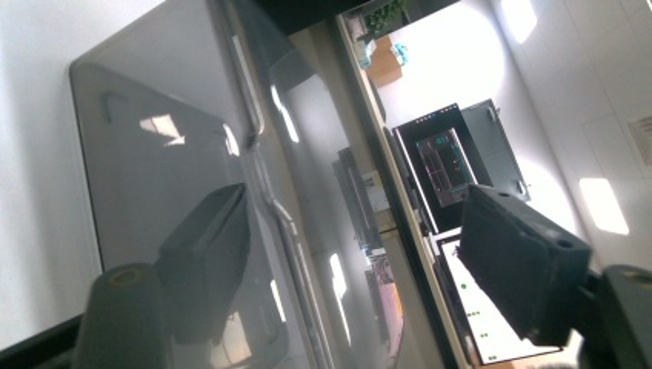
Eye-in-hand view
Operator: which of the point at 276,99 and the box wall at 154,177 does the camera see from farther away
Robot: box wall at 154,177
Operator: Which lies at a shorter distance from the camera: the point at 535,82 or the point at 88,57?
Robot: point at 88,57
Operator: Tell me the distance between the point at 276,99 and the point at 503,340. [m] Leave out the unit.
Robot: 1.781
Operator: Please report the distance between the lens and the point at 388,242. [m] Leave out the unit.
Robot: 1.449
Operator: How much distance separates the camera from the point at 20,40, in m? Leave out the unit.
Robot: 0.166
